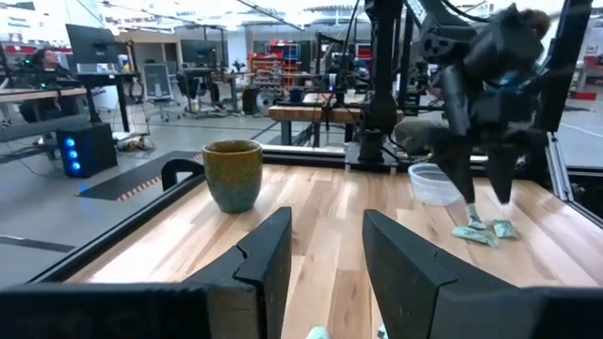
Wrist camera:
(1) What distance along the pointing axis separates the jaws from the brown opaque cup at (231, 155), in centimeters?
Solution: 37.3 centimeters
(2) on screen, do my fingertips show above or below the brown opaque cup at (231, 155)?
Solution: Below
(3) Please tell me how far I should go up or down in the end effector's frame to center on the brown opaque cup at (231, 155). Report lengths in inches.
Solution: Down 3.4 inches
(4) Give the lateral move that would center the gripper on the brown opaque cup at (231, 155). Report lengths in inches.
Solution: Left 5.0 inches
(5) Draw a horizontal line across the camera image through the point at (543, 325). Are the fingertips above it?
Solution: Yes
